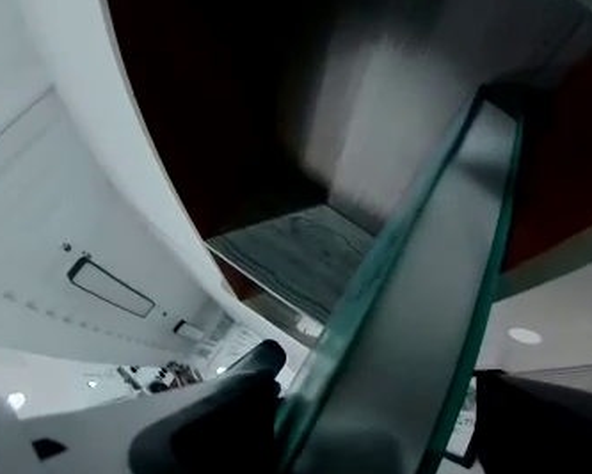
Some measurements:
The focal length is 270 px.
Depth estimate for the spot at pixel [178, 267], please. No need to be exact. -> Roughly 3.30m.
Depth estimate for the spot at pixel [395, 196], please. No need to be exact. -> Roughly 0.26m.
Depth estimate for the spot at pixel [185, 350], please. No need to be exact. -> Roughly 4.68m.
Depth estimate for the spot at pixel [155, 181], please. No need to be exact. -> Roughly 0.86m.
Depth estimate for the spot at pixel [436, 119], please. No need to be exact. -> Roughly 0.17m.
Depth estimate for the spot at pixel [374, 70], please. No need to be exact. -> Roughly 0.18m.
